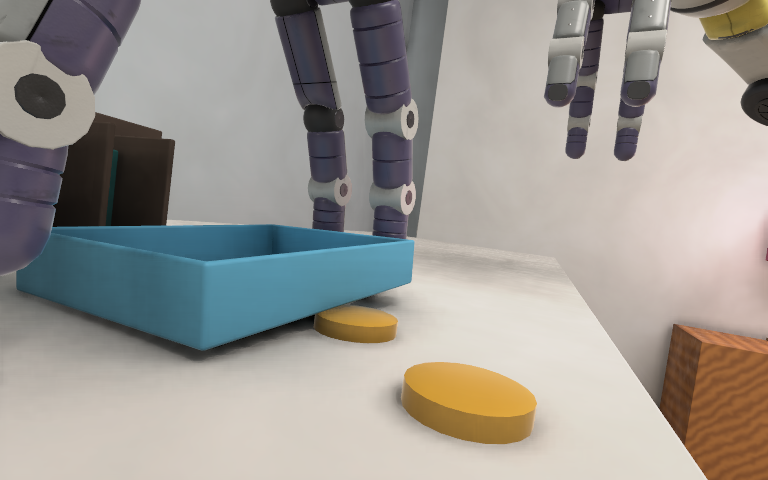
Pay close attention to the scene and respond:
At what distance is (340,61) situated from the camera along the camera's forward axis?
161.1cm

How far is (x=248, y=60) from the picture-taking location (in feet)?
3.776

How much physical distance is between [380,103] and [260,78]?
107.1cm

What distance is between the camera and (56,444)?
0.081m

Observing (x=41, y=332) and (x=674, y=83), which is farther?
(x=674, y=83)

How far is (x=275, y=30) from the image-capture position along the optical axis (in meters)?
1.237

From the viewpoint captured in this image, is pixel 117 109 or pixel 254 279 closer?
pixel 254 279

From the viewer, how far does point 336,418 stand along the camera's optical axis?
0.348ft

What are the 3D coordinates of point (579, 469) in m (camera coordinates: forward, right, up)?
(0.097, 0.046, -0.054)

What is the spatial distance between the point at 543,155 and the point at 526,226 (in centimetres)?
30.5

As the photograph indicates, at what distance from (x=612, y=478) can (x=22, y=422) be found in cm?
12.9

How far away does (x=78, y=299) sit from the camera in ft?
0.522

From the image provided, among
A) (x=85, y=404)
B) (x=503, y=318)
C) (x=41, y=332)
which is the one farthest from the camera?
(x=503, y=318)

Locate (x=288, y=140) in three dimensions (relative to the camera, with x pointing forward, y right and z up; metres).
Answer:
(1.372, -0.315, 0.328)

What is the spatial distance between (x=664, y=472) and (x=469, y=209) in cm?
179.3

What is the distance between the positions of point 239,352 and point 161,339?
0.094 ft

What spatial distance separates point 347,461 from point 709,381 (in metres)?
1.616

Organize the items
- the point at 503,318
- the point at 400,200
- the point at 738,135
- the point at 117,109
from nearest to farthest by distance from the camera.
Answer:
1. the point at 503,318
2. the point at 400,200
3. the point at 117,109
4. the point at 738,135

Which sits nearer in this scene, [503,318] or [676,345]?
[503,318]

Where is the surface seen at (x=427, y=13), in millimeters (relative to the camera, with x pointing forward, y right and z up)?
(2203, 230, 1199)

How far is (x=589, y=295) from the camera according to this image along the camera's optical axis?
66.18 inches

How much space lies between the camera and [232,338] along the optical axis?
13.8cm

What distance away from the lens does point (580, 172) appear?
1.695m
